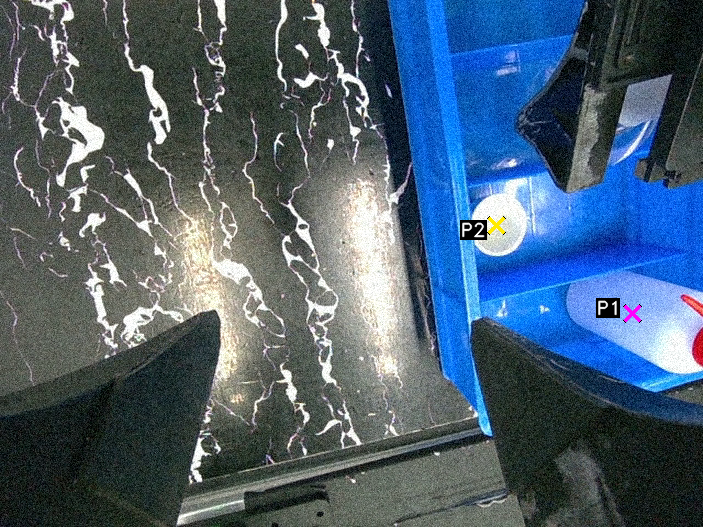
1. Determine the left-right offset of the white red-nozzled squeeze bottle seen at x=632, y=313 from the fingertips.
8.0 inches to the right
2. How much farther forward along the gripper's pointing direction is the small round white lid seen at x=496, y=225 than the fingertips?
Roughly 5.7 inches
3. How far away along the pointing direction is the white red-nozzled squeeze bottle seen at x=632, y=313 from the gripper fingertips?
Roughly 3.6 inches
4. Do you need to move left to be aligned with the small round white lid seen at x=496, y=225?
No
